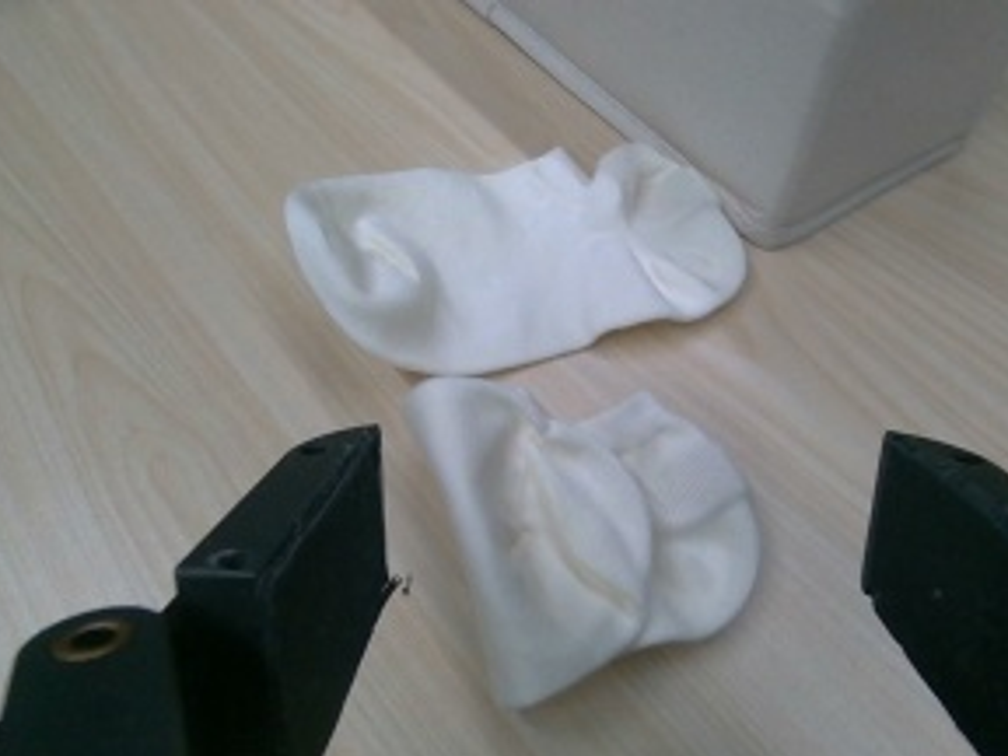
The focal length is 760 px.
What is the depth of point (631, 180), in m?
0.275
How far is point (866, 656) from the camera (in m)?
0.204
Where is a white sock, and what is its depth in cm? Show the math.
Location: (474, 271)
Endpoints: (317, 287), (737, 235)
Span in pixels = √((737 − 317)² + (287 − 235)²) = 423 px
Real span ≈ 14.4 cm
Distance from the camera = focal length × real span ÷ span in pixels = 760 × 14.4 ÷ 423 = 25.9 cm
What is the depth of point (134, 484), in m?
0.229
